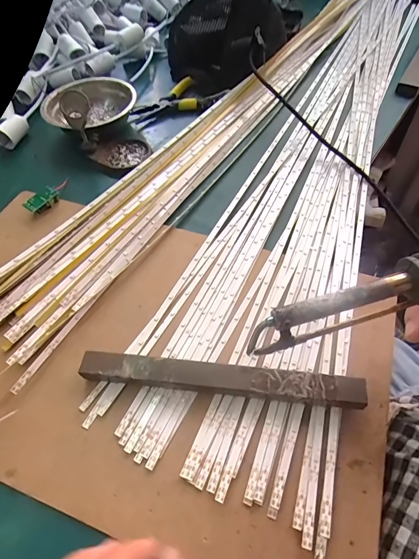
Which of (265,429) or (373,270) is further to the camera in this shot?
(373,270)

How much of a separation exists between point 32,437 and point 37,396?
0.030m

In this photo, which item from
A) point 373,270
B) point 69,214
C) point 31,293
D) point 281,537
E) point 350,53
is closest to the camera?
point 281,537

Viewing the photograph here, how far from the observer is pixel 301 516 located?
232mm

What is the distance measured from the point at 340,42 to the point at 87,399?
624 millimetres

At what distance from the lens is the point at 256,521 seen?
0.775 feet

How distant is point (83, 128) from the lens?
0.436 meters

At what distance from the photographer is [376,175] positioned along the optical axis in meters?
0.835

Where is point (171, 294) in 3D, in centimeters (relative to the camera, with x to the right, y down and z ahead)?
(-3.6, 1.4, 33.7)

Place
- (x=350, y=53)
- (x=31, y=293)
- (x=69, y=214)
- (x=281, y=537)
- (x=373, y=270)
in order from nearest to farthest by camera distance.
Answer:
(x=281, y=537), (x=31, y=293), (x=69, y=214), (x=350, y=53), (x=373, y=270)

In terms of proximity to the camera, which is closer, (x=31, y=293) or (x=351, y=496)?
(x=351, y=496)

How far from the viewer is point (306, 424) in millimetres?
268

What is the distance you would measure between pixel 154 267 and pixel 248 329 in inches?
4.51

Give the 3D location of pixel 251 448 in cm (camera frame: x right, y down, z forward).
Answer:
(3.0, 12.2, 25.9)

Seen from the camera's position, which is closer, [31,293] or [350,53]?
[31,293]

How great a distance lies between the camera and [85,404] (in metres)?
0.283

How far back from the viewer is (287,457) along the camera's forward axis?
0.831 feet

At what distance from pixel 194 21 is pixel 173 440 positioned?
59.5 centimetres

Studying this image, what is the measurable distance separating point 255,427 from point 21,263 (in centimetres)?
27.0

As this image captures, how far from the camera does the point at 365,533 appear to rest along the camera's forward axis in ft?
0.754

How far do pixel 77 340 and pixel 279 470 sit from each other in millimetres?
192

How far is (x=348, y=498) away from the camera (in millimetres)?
241

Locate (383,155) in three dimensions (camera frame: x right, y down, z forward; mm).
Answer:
(432, -307, 869)
